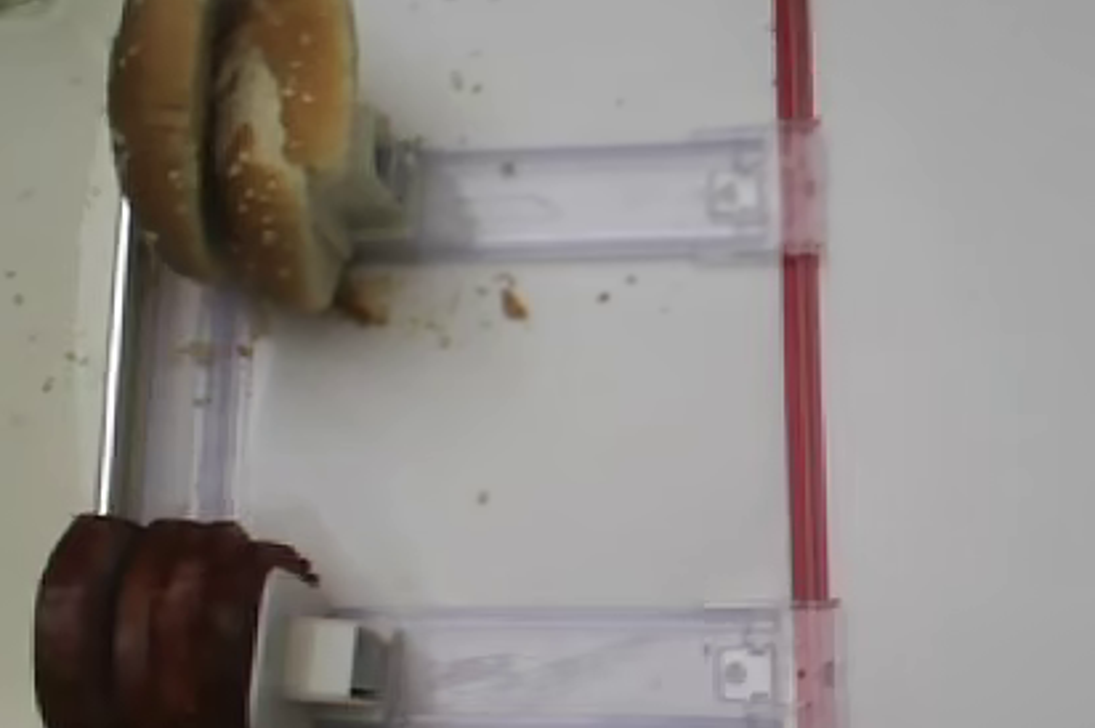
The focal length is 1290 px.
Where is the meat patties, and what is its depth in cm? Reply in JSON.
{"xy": [150, 641], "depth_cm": 28.8}
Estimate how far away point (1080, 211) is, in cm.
35.4
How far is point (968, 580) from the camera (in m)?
0.335
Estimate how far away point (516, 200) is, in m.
0.371
